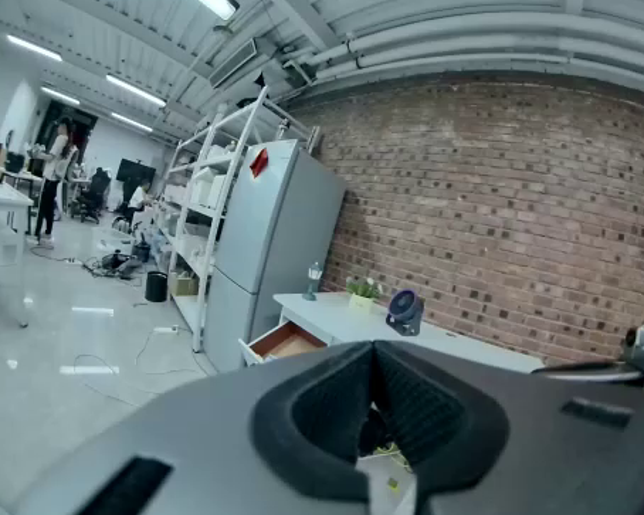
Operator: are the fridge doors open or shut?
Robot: shut
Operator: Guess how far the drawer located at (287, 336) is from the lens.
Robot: Roughly 1.08 m
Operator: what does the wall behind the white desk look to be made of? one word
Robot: brick
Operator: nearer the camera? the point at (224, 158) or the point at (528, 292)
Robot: The point at (528, 292)
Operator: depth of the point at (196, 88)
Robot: Roughly 2.91 m
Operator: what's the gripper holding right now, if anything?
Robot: nothing that i can see
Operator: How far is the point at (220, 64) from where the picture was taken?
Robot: Roughly 2.17 m
